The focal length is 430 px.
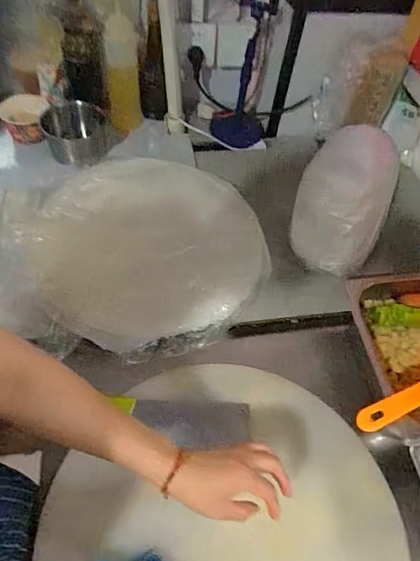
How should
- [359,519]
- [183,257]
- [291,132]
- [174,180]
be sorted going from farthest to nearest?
[291,132], [174,180], [183,257], [359,519]

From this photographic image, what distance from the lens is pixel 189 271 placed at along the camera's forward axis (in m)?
0.714

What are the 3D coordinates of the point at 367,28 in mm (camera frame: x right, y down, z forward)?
(308, -491, 846)

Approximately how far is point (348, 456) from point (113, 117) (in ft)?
2.633

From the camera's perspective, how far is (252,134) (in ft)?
3.383

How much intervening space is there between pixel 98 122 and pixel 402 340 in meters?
0.755

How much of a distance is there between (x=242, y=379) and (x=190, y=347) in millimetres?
96

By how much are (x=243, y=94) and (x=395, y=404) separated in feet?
2.443

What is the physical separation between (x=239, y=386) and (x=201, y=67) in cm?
71.2

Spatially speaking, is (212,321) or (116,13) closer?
(212,321)

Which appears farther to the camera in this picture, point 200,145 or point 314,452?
point 200,145

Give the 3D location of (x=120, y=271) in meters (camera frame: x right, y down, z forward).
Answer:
(-0.140, -0.014, 0.677)

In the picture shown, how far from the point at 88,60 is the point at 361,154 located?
1.891 ft

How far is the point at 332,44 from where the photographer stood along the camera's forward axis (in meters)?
0.843

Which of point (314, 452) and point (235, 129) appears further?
point (235, 129)

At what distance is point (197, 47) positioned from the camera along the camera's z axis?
94.4 cm

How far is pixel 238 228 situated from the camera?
799 mm

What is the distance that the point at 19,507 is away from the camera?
1.655ft

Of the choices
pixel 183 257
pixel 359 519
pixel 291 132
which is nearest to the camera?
pixel 359 519

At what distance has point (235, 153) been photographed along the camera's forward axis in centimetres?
98.1

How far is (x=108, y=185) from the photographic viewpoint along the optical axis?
81.1cm

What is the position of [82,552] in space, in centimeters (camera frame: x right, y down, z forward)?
(-16.1, 34.3, 54.7)

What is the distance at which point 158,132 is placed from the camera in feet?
3.217
